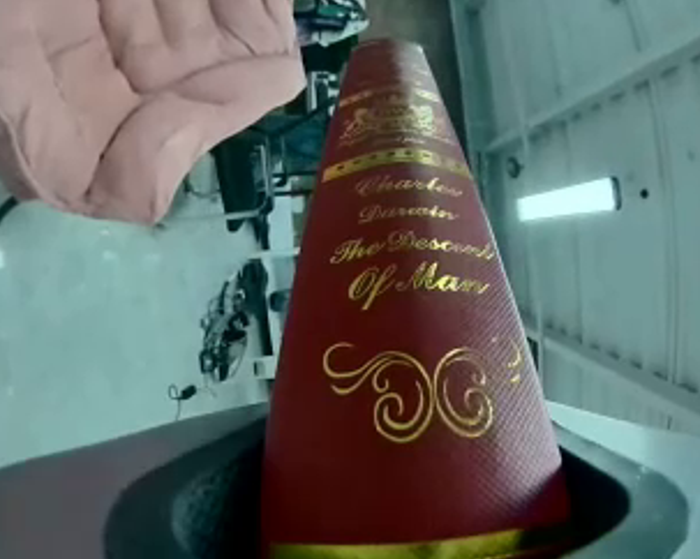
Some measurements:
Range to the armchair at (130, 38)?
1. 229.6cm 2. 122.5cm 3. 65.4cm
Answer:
3.
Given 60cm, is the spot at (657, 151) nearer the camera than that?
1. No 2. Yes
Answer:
1.
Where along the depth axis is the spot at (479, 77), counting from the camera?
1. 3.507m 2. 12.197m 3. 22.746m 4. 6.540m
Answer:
1.
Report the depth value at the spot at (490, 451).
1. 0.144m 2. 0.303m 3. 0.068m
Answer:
3.
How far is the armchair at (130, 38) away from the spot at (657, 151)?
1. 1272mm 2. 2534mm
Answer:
2.
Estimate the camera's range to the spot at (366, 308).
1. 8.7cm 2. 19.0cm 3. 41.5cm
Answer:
1.
